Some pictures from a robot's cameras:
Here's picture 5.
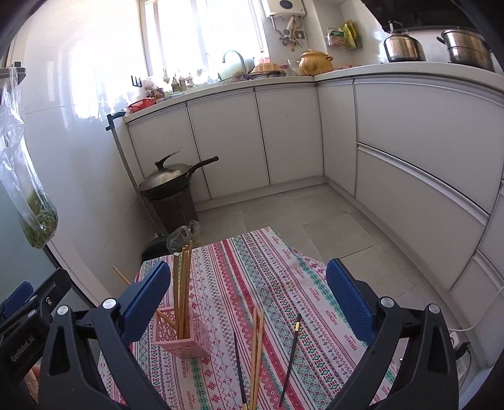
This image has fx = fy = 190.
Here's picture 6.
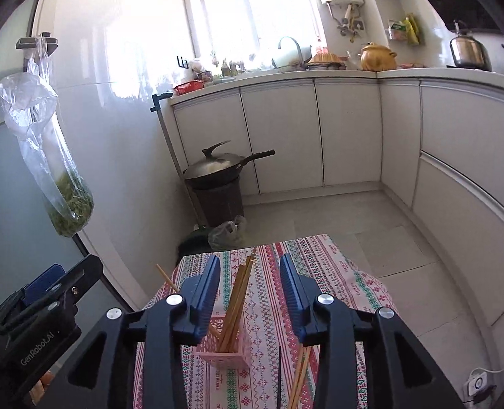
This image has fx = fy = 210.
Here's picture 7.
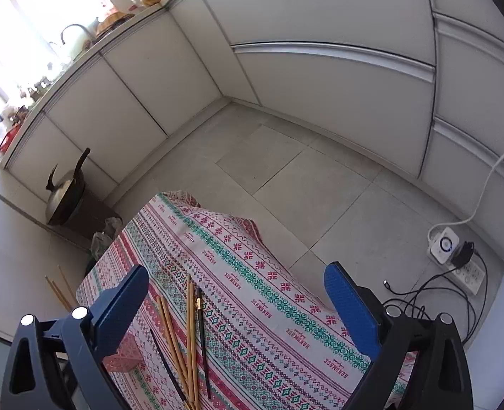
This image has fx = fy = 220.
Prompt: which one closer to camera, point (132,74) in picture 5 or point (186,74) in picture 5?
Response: point (132,74) in picture 5

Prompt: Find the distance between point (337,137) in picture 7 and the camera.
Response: 715 mm

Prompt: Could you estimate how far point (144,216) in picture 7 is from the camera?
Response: 527 mm

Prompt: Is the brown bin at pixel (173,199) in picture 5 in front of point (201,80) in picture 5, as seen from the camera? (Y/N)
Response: Y

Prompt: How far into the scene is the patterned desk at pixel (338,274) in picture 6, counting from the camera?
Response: 433 mm

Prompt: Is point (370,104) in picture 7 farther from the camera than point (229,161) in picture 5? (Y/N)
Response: N

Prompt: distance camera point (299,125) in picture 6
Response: 1048 mm

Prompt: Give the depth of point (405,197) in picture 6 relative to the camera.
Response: 873 mm

